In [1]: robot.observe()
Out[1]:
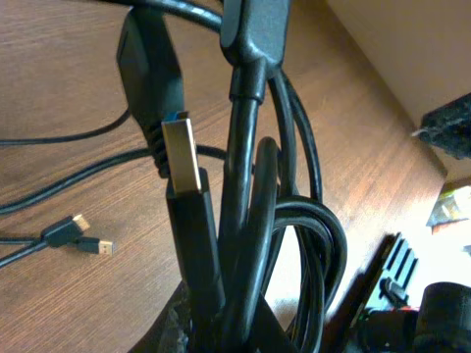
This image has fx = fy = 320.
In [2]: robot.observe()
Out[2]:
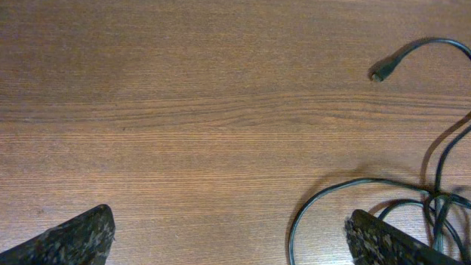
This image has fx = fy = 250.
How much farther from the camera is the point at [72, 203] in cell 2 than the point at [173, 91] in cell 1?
0.185 m
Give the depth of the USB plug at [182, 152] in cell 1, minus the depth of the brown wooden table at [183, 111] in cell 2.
-0.219 m
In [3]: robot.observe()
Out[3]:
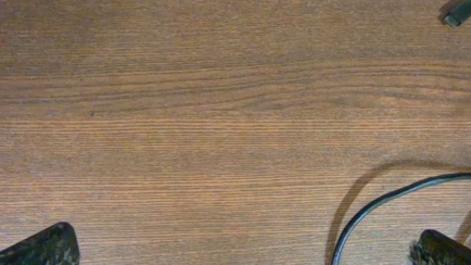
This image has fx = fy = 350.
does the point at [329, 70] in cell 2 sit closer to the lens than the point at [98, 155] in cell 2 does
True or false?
false
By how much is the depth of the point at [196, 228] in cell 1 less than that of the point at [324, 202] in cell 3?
0.214 m
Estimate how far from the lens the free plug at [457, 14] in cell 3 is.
0.307 m
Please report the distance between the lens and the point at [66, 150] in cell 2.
0.273 m
